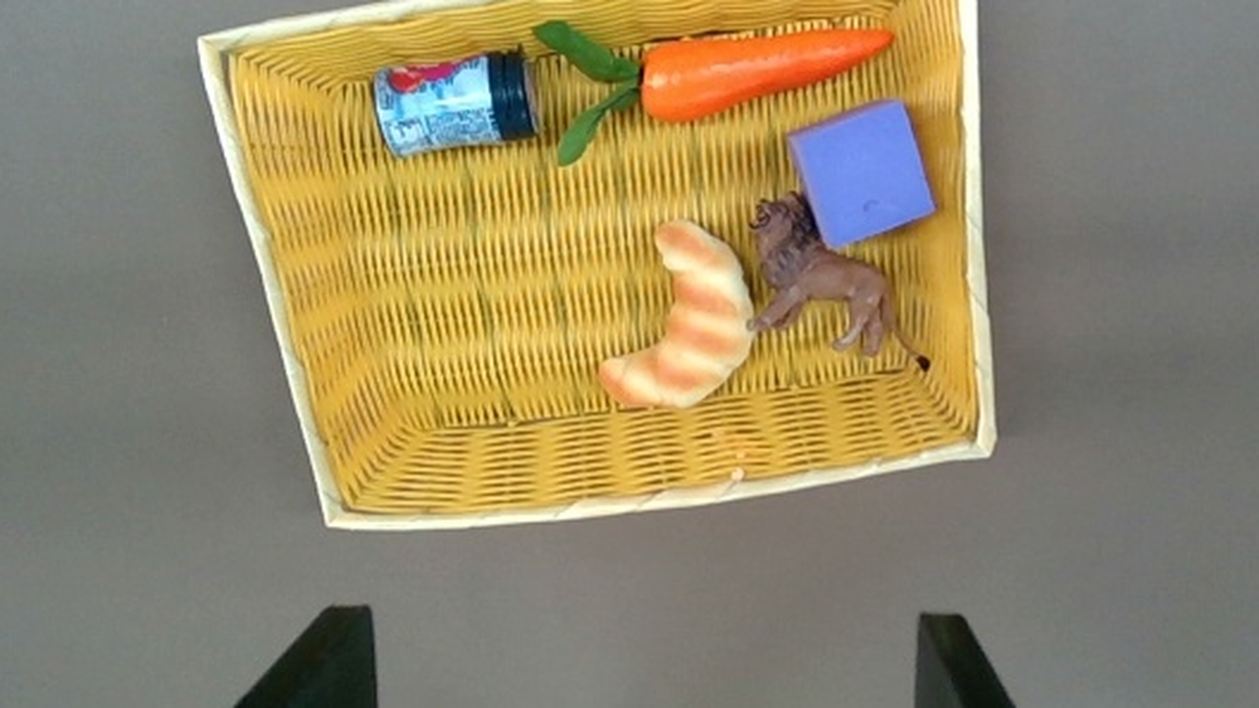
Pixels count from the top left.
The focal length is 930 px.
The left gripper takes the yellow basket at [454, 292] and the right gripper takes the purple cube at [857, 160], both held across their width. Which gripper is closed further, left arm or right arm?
Right arm
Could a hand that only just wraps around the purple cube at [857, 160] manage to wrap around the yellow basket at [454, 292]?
No
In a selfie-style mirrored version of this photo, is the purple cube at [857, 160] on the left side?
Yes
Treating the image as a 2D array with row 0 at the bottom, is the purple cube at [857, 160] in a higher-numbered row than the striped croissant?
Yes
